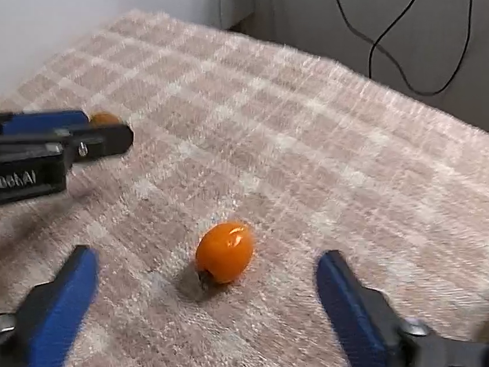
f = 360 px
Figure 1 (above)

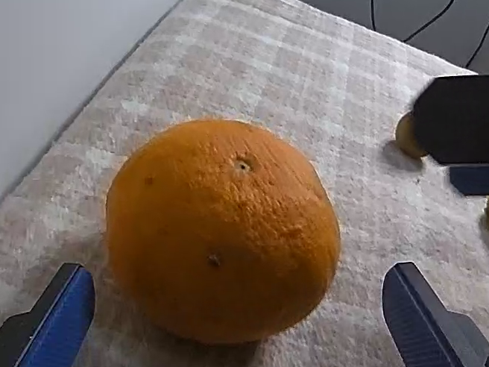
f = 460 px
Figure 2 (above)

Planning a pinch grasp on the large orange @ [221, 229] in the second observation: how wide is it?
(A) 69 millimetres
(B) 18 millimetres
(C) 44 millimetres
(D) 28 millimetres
A
